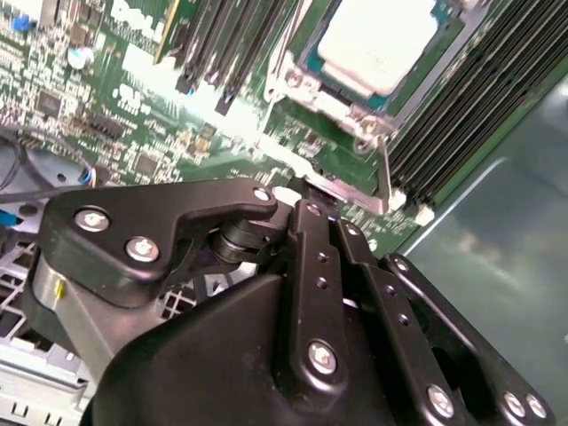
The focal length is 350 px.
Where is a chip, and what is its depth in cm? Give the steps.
Pixel: (48, 106)
Opposite edges: (37, 101), (59, 108)
Span in the image = sqrt((59 - 37)^2 + (108 - 101)^2) = 23 px
Real span ≈ 1.2 cm
Distance from the camera = focal length * real span / span in the image = 350 * 1.2 / 23 = 18.3 cm
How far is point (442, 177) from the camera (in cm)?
19.8
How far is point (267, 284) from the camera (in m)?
0.085
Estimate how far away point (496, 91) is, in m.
0.174
